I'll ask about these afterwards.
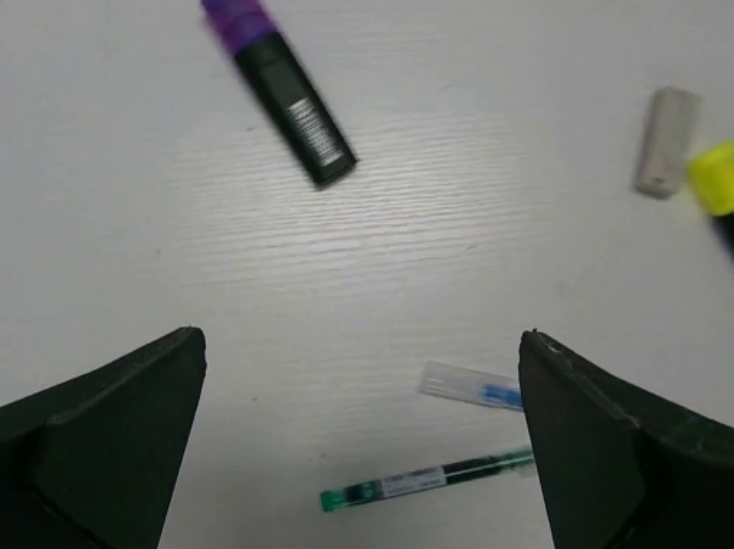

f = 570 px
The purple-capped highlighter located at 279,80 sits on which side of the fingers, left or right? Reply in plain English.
Left.
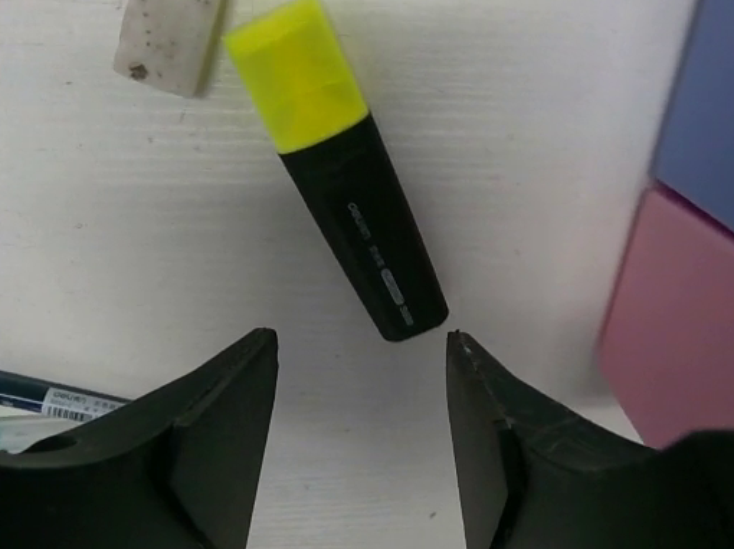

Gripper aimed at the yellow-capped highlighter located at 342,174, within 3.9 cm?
Yes.
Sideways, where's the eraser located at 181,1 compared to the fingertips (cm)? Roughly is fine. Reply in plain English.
Should be 4 cm to the left.
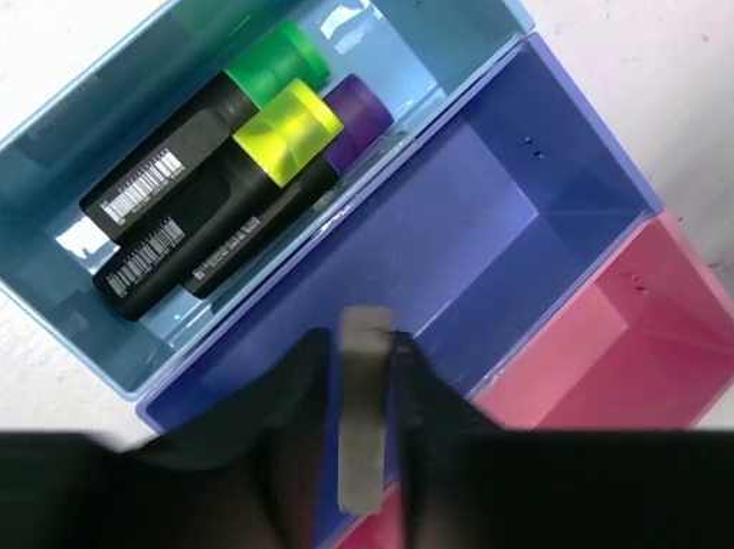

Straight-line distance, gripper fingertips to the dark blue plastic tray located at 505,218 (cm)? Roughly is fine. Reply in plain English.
The fingertips are 13 cm from the dark blue plastic tray located at 505,218.
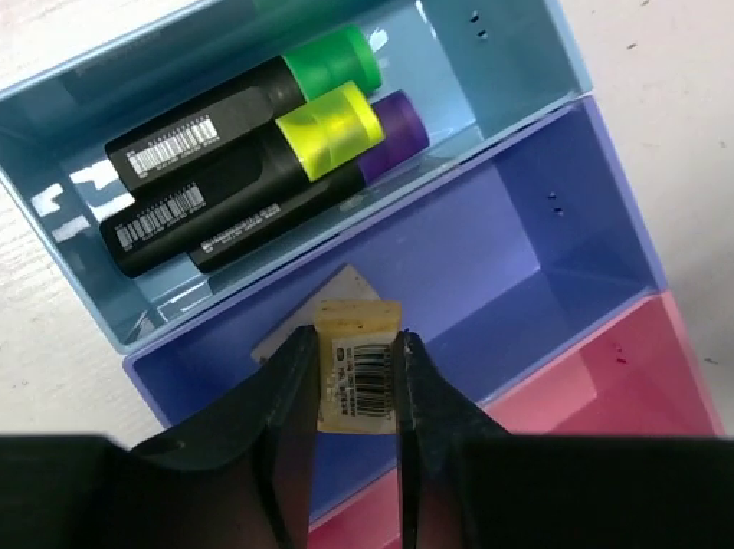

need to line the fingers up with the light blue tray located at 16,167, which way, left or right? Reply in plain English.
That's left.
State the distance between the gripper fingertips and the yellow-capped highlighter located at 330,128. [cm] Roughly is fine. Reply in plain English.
My estimate: 9 cm.
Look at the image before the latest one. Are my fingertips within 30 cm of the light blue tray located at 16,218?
Yes.
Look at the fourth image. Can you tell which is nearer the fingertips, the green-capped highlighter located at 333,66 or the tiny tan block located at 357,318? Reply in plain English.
It's the tiny tan block.
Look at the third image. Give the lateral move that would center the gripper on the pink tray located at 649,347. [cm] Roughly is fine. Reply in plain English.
For the pink tray located at 649,347: 13 cm to the right.
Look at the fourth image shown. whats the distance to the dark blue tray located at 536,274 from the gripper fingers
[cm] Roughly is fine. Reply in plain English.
14 cm, roughly.
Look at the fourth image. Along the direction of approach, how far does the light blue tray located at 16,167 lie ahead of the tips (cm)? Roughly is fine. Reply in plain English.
Something like 4 cm.
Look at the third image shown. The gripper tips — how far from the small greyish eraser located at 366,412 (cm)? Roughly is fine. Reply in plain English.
Something like 2 cm.
